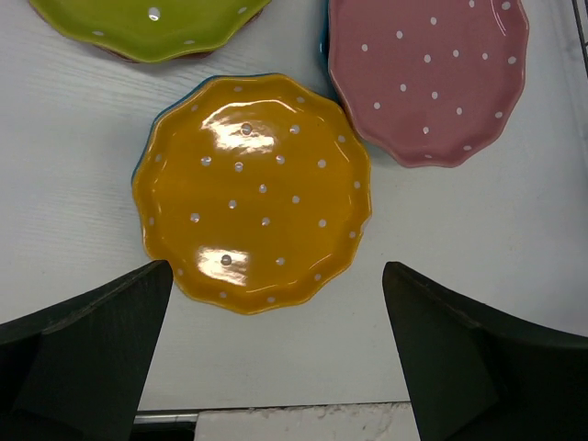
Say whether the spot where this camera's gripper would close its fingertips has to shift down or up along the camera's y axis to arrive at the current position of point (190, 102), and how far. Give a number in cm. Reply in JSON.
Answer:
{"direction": "up", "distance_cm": 10.7}

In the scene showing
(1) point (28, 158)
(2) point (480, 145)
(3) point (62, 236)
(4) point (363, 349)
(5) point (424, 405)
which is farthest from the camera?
(4) point (363, 349)

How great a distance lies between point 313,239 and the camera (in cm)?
32.4

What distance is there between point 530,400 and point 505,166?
40.8cm

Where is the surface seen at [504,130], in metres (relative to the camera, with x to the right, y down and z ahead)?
(0.234, -0.104, 0.387)

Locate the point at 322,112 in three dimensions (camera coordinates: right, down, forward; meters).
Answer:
(0.027, -0.094, 0.295)

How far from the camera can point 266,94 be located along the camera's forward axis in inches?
11.06

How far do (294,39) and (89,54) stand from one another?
0.521ft

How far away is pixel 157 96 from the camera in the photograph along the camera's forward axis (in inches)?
11.09

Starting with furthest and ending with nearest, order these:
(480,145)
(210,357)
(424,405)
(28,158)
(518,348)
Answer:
(210,357) → (480,145) → (28,158) → (424,405) → (518,348)

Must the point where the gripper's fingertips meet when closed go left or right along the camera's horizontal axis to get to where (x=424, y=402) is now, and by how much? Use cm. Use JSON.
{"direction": "right", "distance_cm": 4.5}

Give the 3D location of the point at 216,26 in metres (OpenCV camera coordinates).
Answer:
(-0.052, -0.141, 0.250)

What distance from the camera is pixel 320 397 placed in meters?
0.417

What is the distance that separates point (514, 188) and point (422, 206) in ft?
0.410

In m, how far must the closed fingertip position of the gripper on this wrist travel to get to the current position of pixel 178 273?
0.162

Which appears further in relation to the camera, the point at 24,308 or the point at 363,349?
the point at 363,349

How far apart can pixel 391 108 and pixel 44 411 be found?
30.0 centimetres

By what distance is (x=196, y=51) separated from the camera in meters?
0.244

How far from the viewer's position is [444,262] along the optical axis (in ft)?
1.356

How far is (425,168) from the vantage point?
372 millimetres

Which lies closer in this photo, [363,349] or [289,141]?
[289,141]

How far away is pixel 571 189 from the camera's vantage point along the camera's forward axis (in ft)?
1.444

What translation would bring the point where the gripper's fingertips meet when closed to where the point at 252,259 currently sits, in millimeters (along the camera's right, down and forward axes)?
(-27, 12, 163)

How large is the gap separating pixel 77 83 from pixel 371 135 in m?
0.230

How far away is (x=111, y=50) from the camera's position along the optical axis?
232 mm
